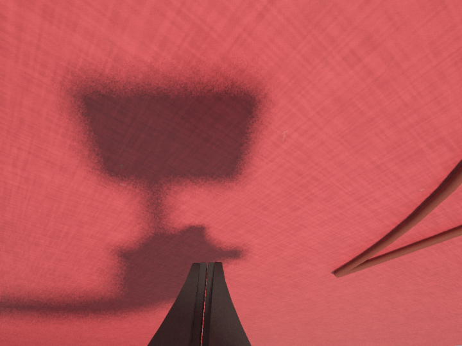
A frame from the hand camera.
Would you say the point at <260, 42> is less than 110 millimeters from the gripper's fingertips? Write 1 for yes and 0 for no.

1

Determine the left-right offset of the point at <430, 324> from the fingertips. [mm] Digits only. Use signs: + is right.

+265

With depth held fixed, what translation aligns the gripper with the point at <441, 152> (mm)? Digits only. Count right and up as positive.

(+96, +35)

